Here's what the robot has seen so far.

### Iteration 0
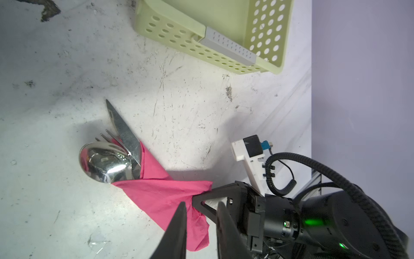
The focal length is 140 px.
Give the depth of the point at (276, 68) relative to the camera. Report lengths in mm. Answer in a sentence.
The z-distance from the camera to the point at (276, 68) is 214 mm.

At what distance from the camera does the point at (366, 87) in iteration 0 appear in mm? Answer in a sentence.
Seen from the camera, the point at (366, 87) in iteration 0 lies at a depth of 398 mm.

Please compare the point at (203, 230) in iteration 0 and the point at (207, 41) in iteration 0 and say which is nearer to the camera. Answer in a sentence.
Of the point at (203, 230) in iteration 0 and the point at (207, 41) in iteration 0, the shallower in depth is the point at (207, 41) in iteration 0.


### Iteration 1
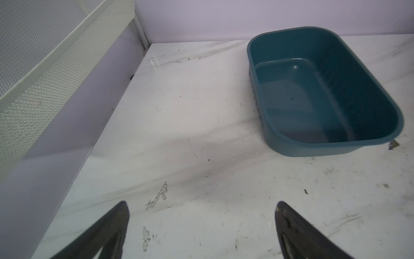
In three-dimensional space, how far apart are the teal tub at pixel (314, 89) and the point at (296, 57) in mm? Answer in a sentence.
The distance from the teal tub at pixel (314, 89) to the point at (296, 57) is 88 mm.

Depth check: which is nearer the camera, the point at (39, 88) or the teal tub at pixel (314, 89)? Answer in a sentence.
Weighing the point at (39, 88) against the teal tub at pixel (314, 89) for camera distance, the nearer is the point at (39, 88).

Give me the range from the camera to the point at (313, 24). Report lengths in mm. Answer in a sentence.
The distance from the camera to the point at (313, 24) is 384 mm.

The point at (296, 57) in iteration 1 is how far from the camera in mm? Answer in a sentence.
The distance between the camera and the point at (296, 57) in iteration 1 comes out to 329 mm.

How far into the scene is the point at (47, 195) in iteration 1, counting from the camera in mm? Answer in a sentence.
The point at (47, 195) in iteration 1 has a depth from the camera of 256 mm.

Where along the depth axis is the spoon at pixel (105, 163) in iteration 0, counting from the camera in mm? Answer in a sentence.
Seen from the camera, the spoon at pixel (105, 163) in iteration 0 lies at a depth of 155 mm.

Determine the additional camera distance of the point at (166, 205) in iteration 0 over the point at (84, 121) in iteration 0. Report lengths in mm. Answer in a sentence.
How much farther the point at (166, 205) in iteration 0 is than the point at (84, 121) in iteration 0 from the camera: 54 mm.

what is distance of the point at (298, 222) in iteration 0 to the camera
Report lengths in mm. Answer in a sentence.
The point at (298, 222) in iteration 0 is at a depth of 206 mm.

